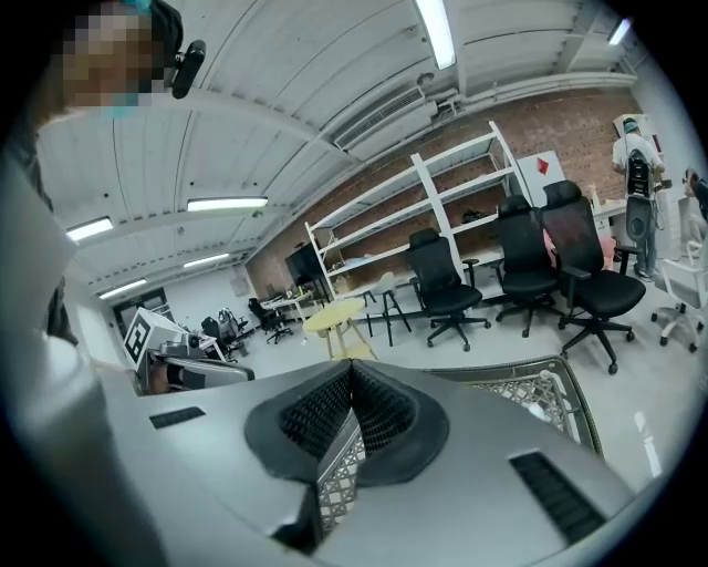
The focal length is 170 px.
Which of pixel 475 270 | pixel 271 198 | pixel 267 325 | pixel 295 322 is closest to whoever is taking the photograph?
pixel 475 270

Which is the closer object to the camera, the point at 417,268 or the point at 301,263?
the point at 417,268

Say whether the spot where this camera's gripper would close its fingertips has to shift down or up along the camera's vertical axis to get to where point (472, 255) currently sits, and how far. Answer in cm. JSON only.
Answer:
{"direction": "up", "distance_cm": 39.1}

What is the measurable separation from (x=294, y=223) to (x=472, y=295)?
385.9cm

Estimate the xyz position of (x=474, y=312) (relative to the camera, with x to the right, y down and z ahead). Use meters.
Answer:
(1.427, 0.387, 1.733)

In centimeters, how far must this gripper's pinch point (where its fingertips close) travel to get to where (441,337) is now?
185.5

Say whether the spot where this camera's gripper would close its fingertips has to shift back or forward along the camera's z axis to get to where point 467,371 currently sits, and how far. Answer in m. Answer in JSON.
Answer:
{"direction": "forward", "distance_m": 0.315}

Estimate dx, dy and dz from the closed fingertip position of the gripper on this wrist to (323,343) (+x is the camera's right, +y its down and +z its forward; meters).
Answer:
(-0.501, 0.996, 2.538)

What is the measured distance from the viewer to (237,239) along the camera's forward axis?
424.5 cm

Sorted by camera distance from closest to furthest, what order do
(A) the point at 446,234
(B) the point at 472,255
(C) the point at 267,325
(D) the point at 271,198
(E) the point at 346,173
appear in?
(A) the point at 446,234, (B) the point at 472,255, (E) the point at 346,173, (D) the point at 271,198, (C) the point at 267,325

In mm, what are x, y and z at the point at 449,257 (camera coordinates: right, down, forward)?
(1046, -252, 1686)

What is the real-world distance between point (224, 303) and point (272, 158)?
502.8 cm

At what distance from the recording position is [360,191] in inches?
108.57

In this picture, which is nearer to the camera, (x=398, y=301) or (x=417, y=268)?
(x=417, y=268)

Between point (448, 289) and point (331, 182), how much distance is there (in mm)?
2751

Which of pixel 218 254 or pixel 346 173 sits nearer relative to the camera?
pixel 346 173

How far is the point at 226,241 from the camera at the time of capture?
402.2 cm

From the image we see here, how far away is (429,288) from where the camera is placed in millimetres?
1778

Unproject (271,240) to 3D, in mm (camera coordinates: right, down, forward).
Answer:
(-2416, -1156, 4539)

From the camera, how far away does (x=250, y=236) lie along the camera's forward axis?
175.89 inches

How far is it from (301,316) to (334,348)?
1.558 metres

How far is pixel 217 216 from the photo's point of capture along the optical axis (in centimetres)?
233.7

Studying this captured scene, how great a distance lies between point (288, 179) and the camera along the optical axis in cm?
267.3

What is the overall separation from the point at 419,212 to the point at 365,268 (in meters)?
1.359

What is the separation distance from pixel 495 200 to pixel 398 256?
1.651 metres

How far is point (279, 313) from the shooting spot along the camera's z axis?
4420 millimetres

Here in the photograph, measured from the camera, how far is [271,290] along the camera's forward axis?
4715 mm
